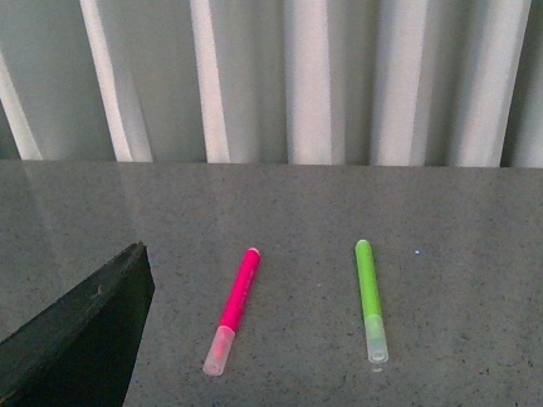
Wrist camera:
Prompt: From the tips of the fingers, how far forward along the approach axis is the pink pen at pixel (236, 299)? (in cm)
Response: 23.6

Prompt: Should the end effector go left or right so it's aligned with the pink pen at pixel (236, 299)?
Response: left

